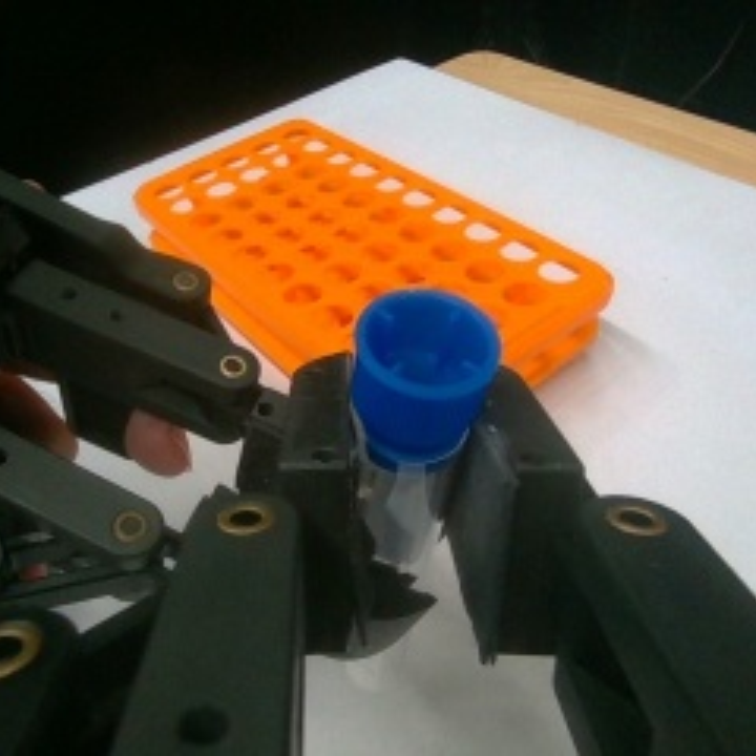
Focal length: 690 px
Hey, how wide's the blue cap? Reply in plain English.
Width-wise, the blue cap comes in at 1.6 centimeters.
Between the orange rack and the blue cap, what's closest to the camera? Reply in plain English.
Between the blue cap and the orange rack, the nearer to the camera turns out to be the blue cap.
